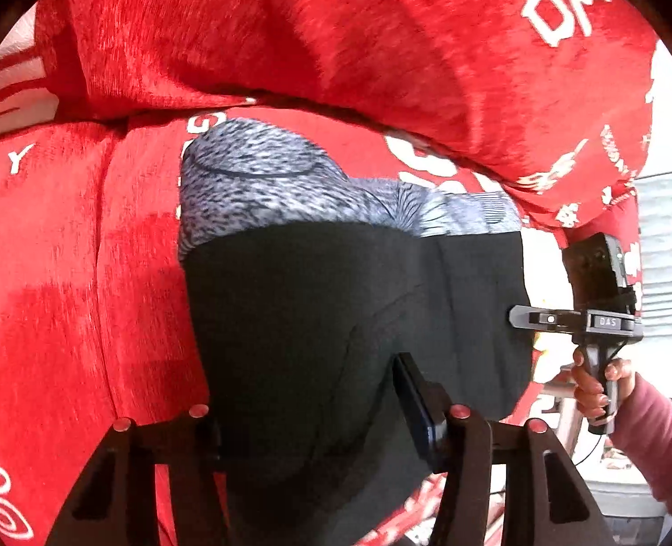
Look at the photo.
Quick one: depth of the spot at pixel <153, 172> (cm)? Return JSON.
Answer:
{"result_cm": 16.6}
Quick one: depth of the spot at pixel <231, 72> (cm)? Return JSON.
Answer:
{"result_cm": 16.9}
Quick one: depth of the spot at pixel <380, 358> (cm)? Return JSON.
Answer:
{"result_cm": 10.4}
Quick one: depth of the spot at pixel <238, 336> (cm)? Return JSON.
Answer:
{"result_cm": 8.6}
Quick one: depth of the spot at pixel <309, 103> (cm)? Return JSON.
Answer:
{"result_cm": 23.7}
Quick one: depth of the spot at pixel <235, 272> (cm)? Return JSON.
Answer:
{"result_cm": 8.9}
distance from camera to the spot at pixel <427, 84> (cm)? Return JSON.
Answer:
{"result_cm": 20.5}
